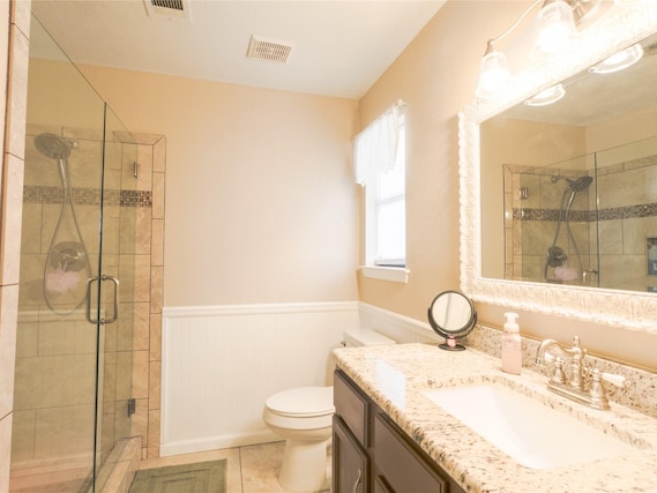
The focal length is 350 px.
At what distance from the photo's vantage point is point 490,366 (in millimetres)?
1151

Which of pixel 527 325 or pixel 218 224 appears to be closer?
pixel 527 325

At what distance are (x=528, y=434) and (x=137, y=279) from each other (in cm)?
218

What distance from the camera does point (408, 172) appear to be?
1943 mm

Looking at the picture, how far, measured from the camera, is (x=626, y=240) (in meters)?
0.86

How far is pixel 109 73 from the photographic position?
220 centimetres

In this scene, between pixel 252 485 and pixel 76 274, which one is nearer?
pixel 76 274

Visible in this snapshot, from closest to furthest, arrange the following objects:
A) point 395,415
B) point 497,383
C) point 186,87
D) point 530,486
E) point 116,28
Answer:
point 530,486, point 395,415, point 497,383, point 116,28, point 186,87

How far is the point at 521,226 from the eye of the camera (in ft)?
3.92

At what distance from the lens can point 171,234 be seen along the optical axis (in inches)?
88.6

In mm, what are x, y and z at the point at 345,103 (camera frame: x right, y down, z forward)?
(130, -1085, 2613)

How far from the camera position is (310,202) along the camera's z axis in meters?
2.51

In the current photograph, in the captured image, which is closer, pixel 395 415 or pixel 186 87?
pixel 395 415

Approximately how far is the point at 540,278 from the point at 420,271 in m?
0.73

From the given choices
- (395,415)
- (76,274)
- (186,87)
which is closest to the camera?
(395,415)

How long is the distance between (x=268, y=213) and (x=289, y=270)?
434mm

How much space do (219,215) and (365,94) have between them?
1369 mm

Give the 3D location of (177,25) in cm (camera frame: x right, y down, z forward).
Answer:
(-79, -115, 181)

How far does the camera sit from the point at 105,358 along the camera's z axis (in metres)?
1.87

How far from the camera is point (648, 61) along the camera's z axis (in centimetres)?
83

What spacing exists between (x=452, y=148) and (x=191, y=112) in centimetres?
173

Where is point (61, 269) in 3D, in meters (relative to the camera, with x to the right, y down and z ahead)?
(-1.12, 0.10, 1.45)

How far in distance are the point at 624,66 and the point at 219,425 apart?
2618 mm
